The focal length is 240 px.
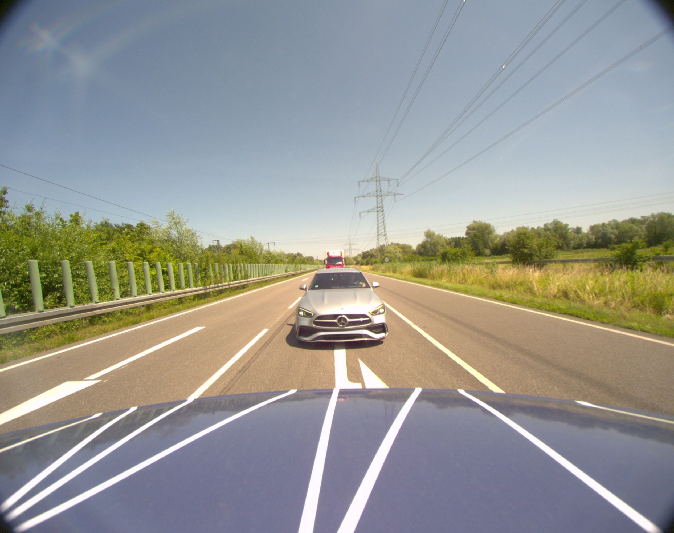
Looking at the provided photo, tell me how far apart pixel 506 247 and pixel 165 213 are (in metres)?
27.1

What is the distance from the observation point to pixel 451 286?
1382 cm

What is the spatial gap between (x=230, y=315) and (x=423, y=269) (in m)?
18.7

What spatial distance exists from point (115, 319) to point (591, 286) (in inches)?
640

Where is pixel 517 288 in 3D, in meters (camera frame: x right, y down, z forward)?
(8.17, 0.99, 11.03)

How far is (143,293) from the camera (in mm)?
10944

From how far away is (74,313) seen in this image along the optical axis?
21.1 feet

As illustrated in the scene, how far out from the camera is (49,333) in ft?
19.7

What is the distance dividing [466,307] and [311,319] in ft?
21.4

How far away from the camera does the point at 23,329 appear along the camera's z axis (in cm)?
515

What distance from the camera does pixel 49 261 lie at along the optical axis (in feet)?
22.3

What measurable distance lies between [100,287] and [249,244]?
2610 centimetres

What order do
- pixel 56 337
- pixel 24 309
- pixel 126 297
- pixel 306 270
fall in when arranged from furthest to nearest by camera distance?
1. pixel 306 270
2. pixel 126 297
3. pixel 24 309
4. pixel 56 337

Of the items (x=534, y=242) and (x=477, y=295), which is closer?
(x=477, y=295)

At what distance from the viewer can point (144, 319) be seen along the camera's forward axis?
7998 millimetres

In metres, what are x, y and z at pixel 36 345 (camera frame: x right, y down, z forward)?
(-6.98, 1.82, 5.61)

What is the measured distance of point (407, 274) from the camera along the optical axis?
2763 centimetres

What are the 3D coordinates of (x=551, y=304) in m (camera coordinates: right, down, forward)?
(7.16, 1.25, 8.09)

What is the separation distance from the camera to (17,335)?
5.02 metres

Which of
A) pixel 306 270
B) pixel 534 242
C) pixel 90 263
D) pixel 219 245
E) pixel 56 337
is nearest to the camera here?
pixel 56 337

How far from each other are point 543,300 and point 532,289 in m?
1.04

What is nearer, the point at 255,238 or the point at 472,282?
the point at 472,282

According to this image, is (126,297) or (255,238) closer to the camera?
(126,297)
